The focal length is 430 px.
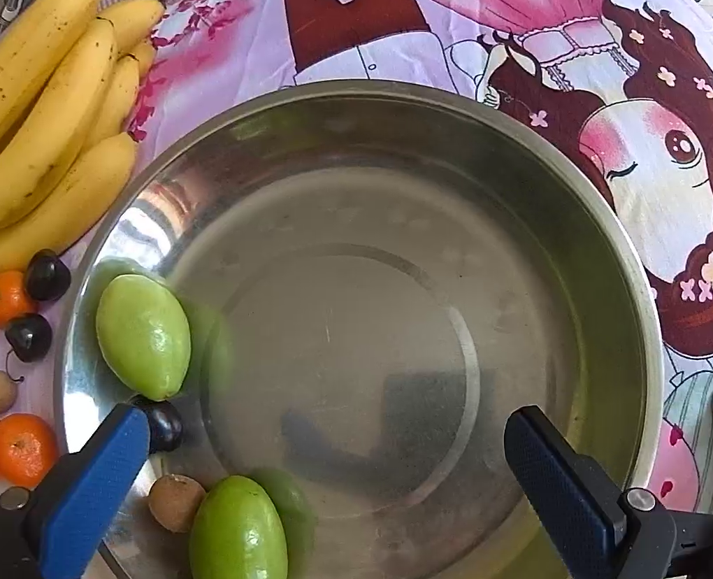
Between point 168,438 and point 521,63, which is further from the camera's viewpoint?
point 521,63

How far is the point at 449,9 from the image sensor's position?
207 millimetres

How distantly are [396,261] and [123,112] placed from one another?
0.622 feet

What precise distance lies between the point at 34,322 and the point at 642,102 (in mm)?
334

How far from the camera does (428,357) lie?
6.28 inches

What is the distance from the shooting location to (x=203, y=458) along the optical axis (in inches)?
6.36

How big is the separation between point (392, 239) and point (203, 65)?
17.2 centimetres

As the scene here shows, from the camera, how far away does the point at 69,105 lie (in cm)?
16.9

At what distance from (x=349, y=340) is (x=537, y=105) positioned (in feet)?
0.45

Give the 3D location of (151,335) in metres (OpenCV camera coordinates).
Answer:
(-0.078, 0.018, 0.149)

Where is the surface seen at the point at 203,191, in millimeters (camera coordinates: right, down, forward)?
(-68, -44, 181)

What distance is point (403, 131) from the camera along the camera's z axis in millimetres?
164

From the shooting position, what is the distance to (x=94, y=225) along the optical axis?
0.698ft

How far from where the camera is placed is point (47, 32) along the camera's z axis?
141mm

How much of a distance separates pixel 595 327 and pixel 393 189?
9.8 cm

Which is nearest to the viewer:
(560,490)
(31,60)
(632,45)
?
(560,490)

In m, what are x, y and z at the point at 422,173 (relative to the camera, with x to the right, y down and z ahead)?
(0.028, -0.048, 0.172)

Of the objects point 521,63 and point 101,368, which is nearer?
point 101,368

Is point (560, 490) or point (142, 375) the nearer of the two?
point (560, 490)

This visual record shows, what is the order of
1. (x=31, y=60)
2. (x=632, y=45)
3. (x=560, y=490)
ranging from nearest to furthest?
(x=560, y=490)
(x=31, y=60)
(x=632, y=45)

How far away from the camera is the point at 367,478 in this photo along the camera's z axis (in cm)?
15.1

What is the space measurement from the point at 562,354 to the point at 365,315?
0.256ft

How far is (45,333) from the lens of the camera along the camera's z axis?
18.6cm
